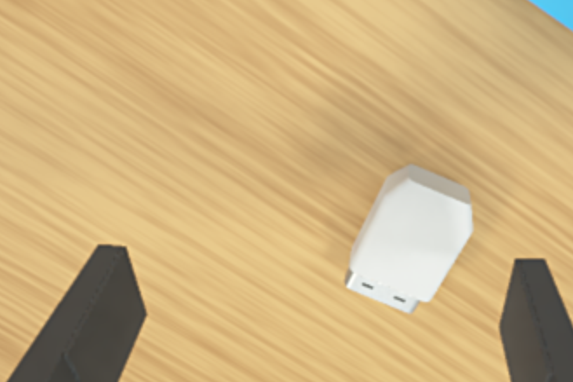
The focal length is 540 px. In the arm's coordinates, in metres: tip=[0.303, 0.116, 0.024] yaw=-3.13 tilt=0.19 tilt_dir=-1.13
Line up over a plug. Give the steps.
Plug: at (410, 238)
Where the gripper would land: (342, 199)
Offset right in the picture ≈ 0.019 m
Offset up in the picture ≈ -0.002 m
Picture right, in the arm's axes = (cos(yaw), sin(yaw)) = (cos(-3.13), sin(-3.13)) = (-1.000, -0.012)
Picture up, in the arm's axes = (-sin(yaw), cos(yaw)) = (0.012, -1.000)
Move = offset right × picture right + offset up × picture up = 0.019 × (-1.000, -0.012) + (-0.002) × (0.012, -1.000) = (-0.019, 0.002) m
New position = tip + move = (0.303, 0.116) + (-0.019, 0.002) = (0.284, 0.118) m
Distance to move = √((-0.019)² + 0.002²) = 0.019 m
Already lined up (within 0.02 m)? 0.019 < 0.02, so yes
